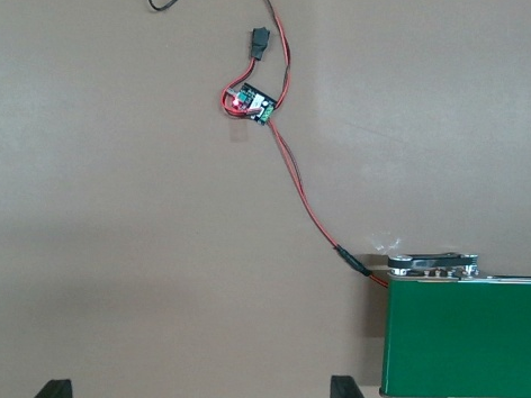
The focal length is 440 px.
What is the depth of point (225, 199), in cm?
58.0
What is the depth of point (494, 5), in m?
0.545
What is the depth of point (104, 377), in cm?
61.1
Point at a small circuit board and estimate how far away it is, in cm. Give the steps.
Pixel: (249, 99)
Opposite edges: (237, 93), (270, 114)
Size in pixels = √((270 − 237)² + (114 − 93)²) = 39 px
Actual size ≈ 4.8 cm
Distance = focal length × actual size ÷ size in pixels = 440 × 4.8 ÷ 39 = 54.2 cm
